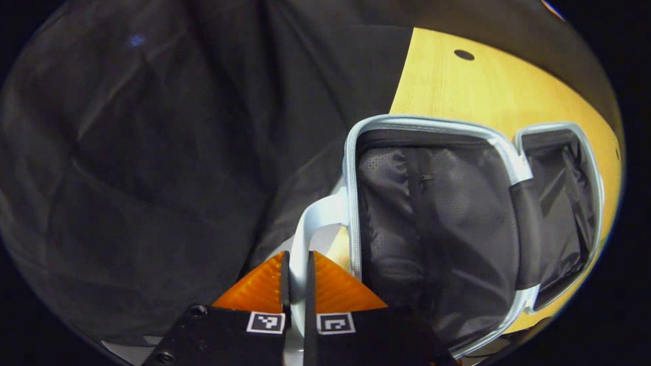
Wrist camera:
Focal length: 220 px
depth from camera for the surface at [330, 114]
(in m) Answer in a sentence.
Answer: I'd estimate 0.841 m.
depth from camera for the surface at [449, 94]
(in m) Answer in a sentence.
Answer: I'd estimate 0.306 m.
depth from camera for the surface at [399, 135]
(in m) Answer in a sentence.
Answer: I'd estimate 0.191 m.
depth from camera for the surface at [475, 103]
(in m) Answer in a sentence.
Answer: I'd estimate 0.289 m.
